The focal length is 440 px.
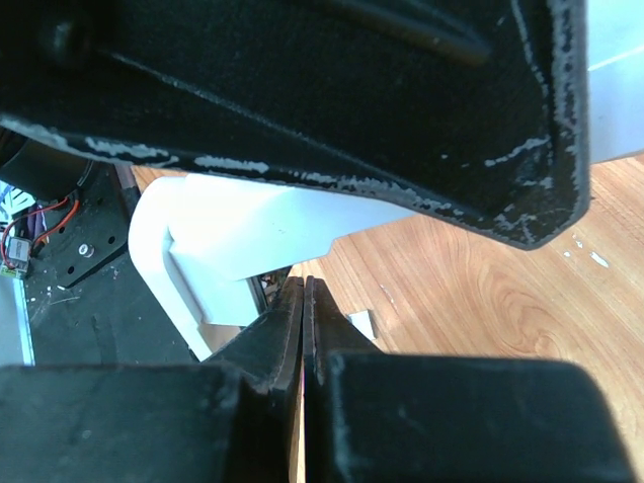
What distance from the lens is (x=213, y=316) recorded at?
117mm

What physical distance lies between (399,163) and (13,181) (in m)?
0.342

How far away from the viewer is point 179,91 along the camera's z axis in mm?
54

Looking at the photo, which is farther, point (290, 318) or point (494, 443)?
point (290, 318)

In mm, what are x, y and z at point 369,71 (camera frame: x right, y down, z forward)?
(6, -20, 52)

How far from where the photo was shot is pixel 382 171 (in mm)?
63

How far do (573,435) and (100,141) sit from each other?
0.052 m

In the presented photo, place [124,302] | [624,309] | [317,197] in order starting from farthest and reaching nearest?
[124,302] → [624,309] → [317,197]

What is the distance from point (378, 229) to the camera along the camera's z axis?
0.835 feet

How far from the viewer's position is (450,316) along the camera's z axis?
0.225 meters

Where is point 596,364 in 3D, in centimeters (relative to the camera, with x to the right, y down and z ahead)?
(12.2, 5.4, 19.7)

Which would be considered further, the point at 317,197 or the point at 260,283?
the point at 260,283

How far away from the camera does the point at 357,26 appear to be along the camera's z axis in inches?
1.88

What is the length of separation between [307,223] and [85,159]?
0.322 m

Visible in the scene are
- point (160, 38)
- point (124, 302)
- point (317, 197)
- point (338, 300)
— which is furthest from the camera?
point (124, 302)

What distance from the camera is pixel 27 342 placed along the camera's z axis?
1.022ft

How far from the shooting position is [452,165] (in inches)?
2.42

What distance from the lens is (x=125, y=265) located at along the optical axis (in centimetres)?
30.7

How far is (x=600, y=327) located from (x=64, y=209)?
0.369 m

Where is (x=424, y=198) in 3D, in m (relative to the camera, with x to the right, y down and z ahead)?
(0.015, -0.006, 0.065)

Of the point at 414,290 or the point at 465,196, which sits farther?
the point at 414,290

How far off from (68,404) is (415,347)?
209 millimetres
